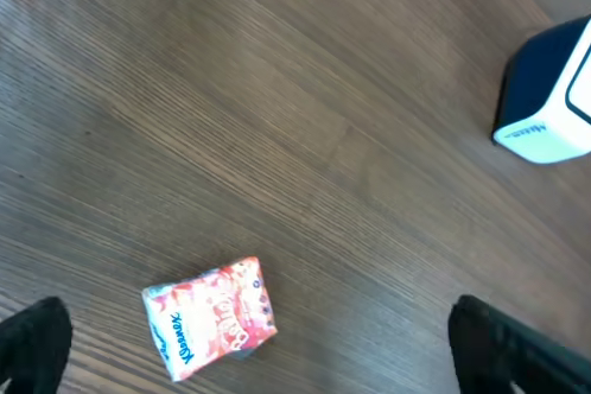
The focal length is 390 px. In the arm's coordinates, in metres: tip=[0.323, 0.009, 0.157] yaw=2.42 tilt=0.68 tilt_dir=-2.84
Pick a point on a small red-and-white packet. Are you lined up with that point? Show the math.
Small red-and-white packet: pixel (209, 310)
Where the gripper would land if lowered straight down: (157, 258)
Gap right in the image ≈ 0.026 m
Gap up in the image ≈ -0.028 m
Image right, in the arm's axes = (cos(yaw), sin(yaw)) = (cos(2.42), sin(2.42)) = (-0.751, 0.661)
Image up, in the arm's axes = (-sin(yaw), cos(yaw)) = (-0.661, -0.751)
Move = gap right · image right + gap up · image up = 0.026 · (-0.751, 0.661) + (-0.028) · (-0.661, -0.751) = (-0.001, 0.038) m
Goal = tip + move = (0.323, 0.009) + (-0.001, 0.038) = (0.322, 0.047) m
Length of the move = √((-0.001)² + 0.038²) = 0.038 m
Lined up (within 0.02 m)? 0.038 ≥ 0.02, so no
